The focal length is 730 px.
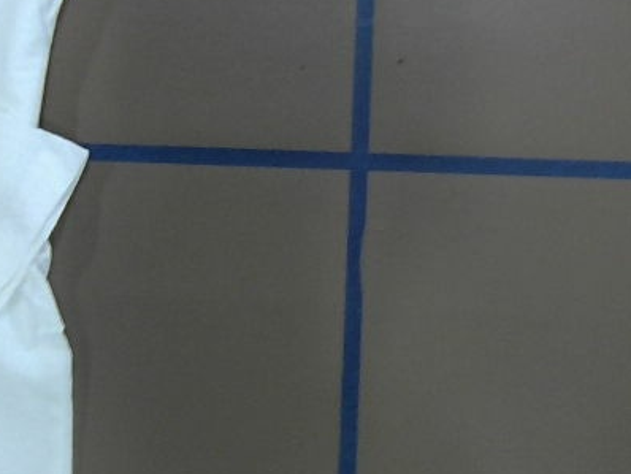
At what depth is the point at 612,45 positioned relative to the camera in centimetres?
39.0

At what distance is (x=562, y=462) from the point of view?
39.0 cm

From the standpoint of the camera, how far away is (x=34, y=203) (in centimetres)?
40.9

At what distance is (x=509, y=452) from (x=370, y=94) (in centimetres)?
20.8

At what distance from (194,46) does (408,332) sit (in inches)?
7.74

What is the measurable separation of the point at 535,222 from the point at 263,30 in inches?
7.20

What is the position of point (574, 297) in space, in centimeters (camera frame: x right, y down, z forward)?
(14.0, 3.3, 39.0)

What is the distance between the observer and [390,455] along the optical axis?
397 millimetres

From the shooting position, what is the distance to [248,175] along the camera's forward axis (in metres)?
0.41

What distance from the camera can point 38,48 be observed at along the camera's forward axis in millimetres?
407

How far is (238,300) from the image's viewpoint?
404mm

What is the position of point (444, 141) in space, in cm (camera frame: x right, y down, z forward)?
(7.1, -5.2, 39.7)

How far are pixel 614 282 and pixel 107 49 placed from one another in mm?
307

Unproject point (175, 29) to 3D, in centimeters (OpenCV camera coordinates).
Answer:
(-7.8, -11.6, 40.9)

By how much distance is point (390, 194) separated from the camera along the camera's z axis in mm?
399

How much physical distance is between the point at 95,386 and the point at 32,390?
0.03m

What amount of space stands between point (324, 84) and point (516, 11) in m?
0.11

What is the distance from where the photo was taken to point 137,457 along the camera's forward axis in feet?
1.34
